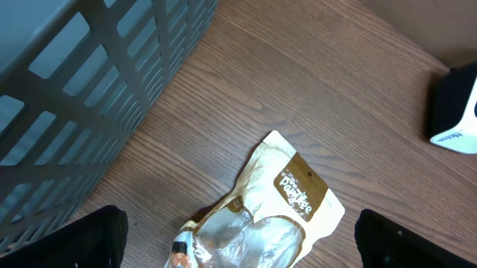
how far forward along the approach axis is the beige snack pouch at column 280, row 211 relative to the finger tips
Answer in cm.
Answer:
Around 15.2 centimetres.
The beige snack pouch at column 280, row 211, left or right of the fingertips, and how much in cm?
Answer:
Right: 5.0 centimetres.
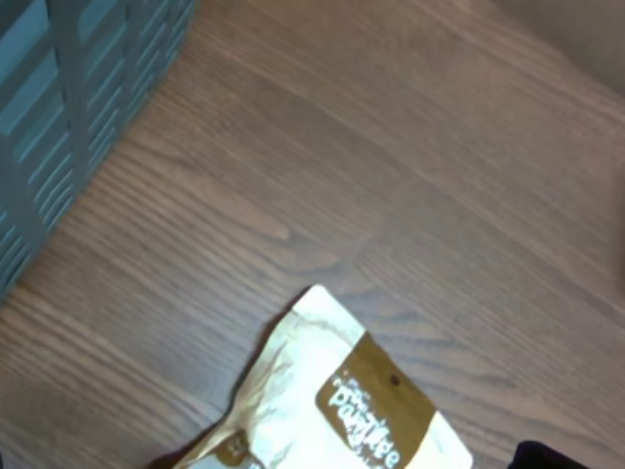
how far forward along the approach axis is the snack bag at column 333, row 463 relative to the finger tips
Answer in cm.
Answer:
Around 15.0 centimetres.
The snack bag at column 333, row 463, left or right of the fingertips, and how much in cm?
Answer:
Right: 4.7 centimetres.
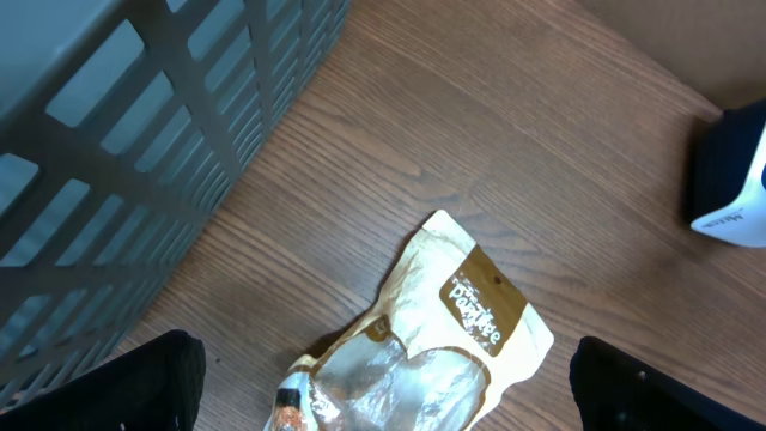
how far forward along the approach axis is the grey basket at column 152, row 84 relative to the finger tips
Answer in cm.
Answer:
Around 4.4 centimetres.
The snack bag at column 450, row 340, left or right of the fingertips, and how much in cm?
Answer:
Right: 5.0 centimetres.
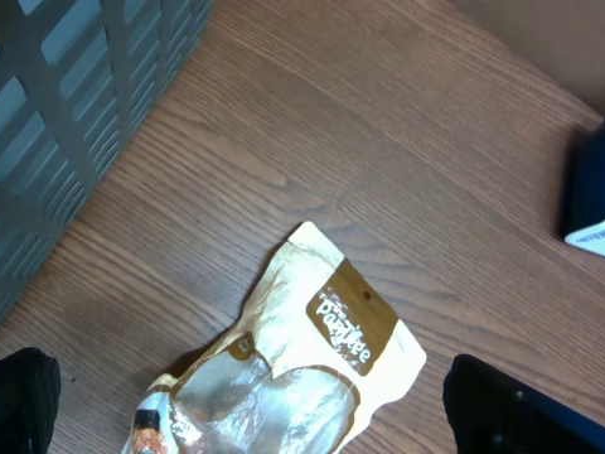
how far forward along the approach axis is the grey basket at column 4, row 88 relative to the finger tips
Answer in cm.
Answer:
Around 4.5 centimetres.
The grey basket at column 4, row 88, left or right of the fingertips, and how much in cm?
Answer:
Left: 6.5 centimetres.
